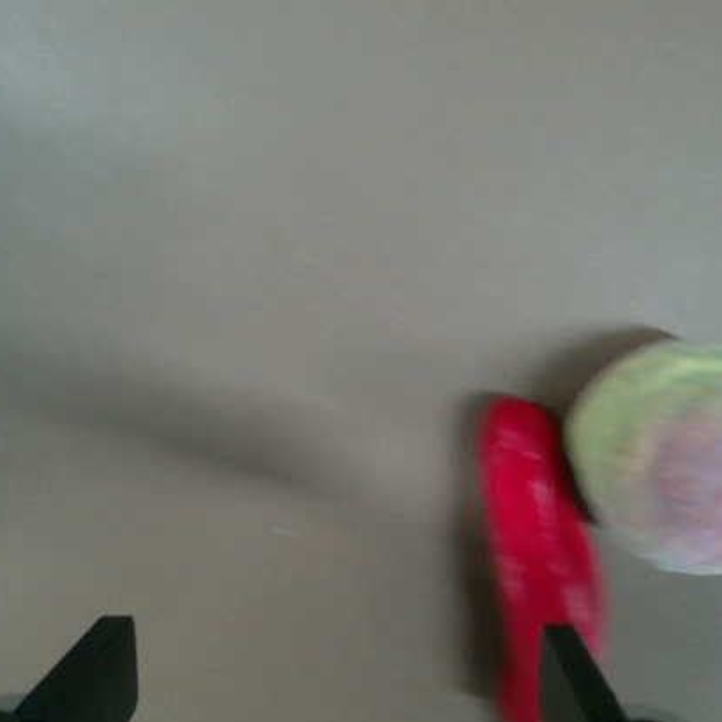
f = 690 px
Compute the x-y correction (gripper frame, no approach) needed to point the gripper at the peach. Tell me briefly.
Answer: Correction is 10.3 centimeters right and 4.4 centimeters up.
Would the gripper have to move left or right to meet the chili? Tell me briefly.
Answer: Pretty sure it's right.
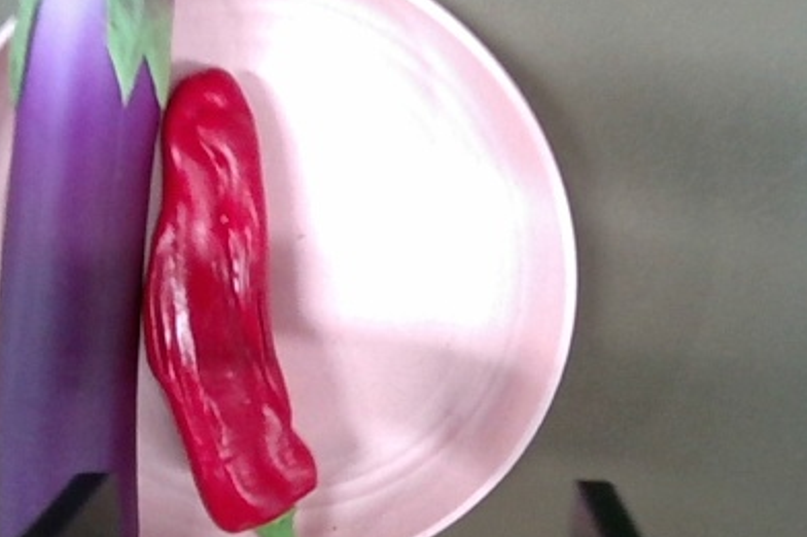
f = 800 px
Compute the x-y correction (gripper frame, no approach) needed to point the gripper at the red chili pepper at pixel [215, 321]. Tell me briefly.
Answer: Correction is 4.1 centimeters left and 3.0 centimeters up.
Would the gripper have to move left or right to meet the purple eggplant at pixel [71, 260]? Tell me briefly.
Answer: Pretty sure it's left.
